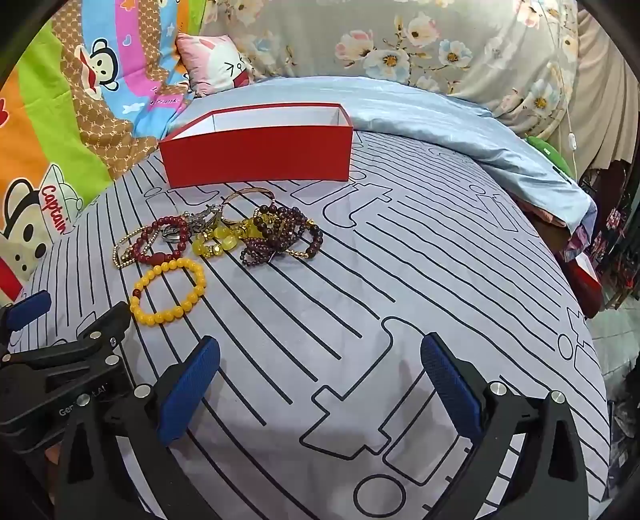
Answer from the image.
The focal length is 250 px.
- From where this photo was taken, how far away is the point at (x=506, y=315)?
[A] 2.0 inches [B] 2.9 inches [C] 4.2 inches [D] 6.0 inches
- D
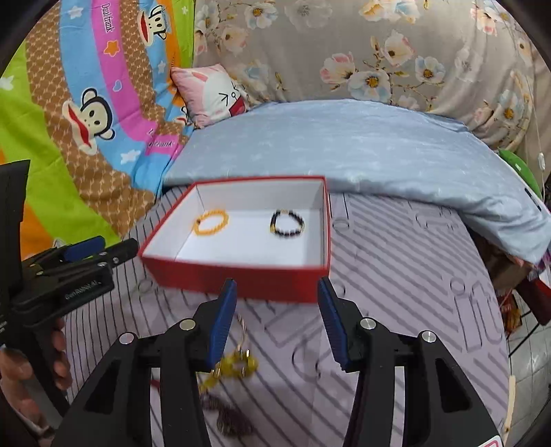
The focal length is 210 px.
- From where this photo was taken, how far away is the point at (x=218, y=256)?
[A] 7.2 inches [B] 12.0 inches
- B
